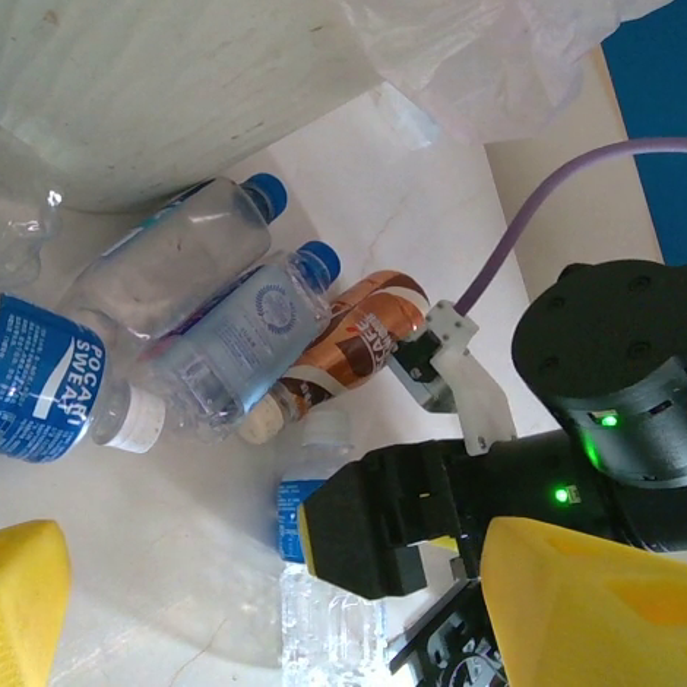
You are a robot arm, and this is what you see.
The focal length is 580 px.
Should a planner that only sees the left half of the picture be able to grasp the Pocari Sweat bottle at [32, 382]?
Options: no | yes
yes
To slide the Pocari Sweat bottle at [32, 382] toward the centre of the photo, which side of it should you push on, left or right?
Options: left | right
left
